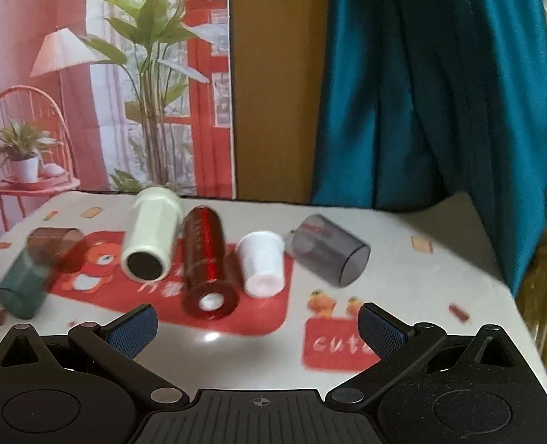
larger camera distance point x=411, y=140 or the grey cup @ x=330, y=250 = point x=411, y=140
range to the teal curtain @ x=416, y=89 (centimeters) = 40
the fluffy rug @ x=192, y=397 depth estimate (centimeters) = Not in view.
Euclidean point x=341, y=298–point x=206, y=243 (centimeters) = 19
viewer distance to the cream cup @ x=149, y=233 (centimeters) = 39
